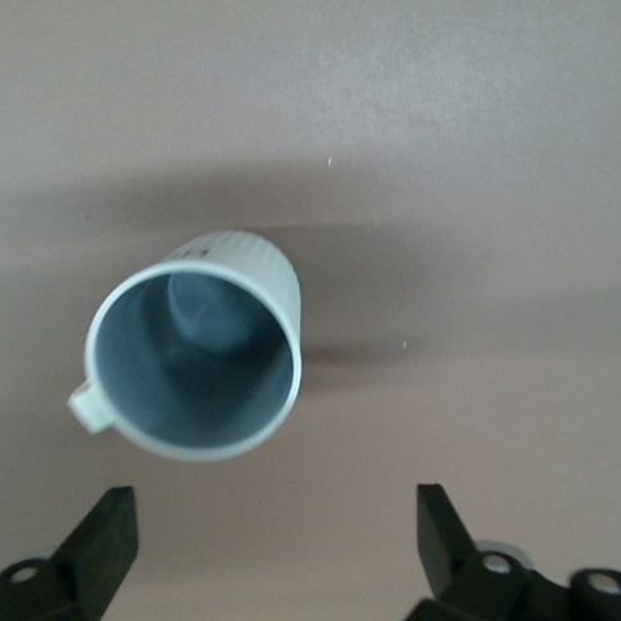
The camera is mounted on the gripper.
How far off are the gripper fingertips from the cup in centimeters? Roughly is fine. Spell it out. Answer: thirteen centimetres
